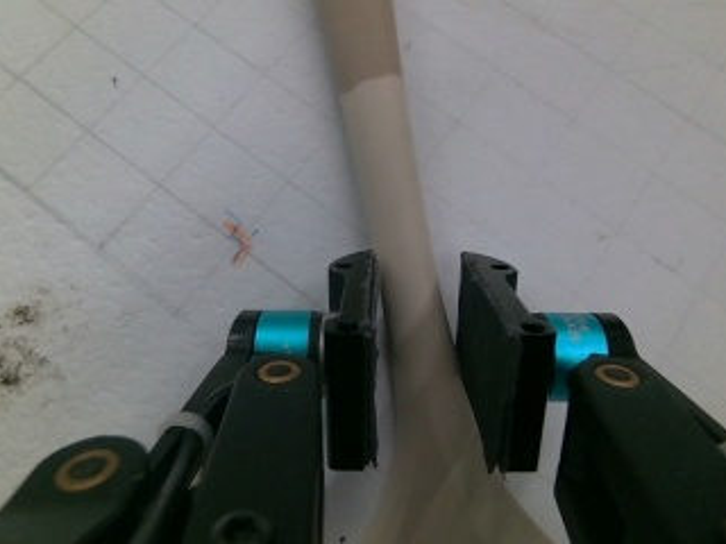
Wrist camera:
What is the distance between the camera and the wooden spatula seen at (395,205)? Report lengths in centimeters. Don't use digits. Eleven centimetres
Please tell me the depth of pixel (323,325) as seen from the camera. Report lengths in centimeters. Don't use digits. Eight centimetres
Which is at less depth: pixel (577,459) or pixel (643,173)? Pixel (577,459)
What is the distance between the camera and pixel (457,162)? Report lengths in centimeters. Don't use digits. Twelve centimetres
